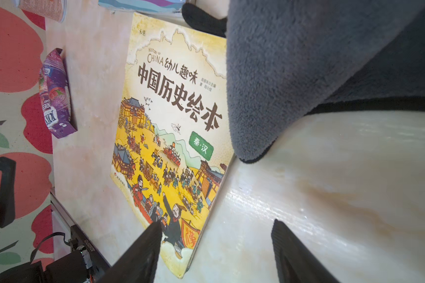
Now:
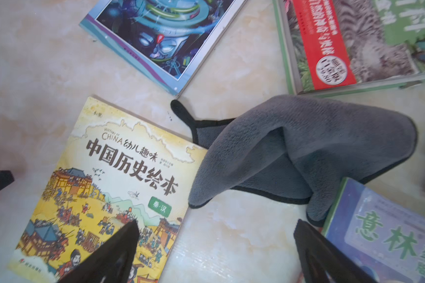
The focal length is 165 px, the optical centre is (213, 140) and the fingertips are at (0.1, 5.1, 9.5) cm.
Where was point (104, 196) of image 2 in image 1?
[153, 127]
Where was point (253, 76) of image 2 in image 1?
out of view
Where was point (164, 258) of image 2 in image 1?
[205, 209]
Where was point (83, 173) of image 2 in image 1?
[139, 103]
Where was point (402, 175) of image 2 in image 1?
out of view
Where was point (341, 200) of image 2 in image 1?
out of view
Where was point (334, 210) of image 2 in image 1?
out of view
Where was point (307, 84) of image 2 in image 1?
out of view
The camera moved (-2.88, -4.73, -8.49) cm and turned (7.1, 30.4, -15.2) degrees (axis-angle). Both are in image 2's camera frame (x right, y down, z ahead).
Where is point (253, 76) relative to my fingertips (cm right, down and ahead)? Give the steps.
Same point in image 1: out of view, so can't triangulate
Depth by eye: about 23.4 cm
Right of the camera: about 5.7 cm
Down from the camera: about -8.4 cm
From the fingertips = (right, down, depth) - fingertips = (5.7, -8.4, 23.4) - (0.1, 5.1, 9.5) = (5.6, -13.5, 13.9) cm
Between the fingers? no
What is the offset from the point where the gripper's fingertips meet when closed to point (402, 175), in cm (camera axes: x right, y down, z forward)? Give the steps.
Same point in image 1: out of view, so can't triangulate
Depth by eye: about 21.2 cm
Right of the camera: about 24.3 cm
Down from the camera: about 4.2 cm
From the fingertips = (right, down, depth) - fingertips = (24.3, 4.2, 21.2) - (0.1, 5.1, 9.5) = (24.2, -0.9, 11.7) cm
Between the fingers? no
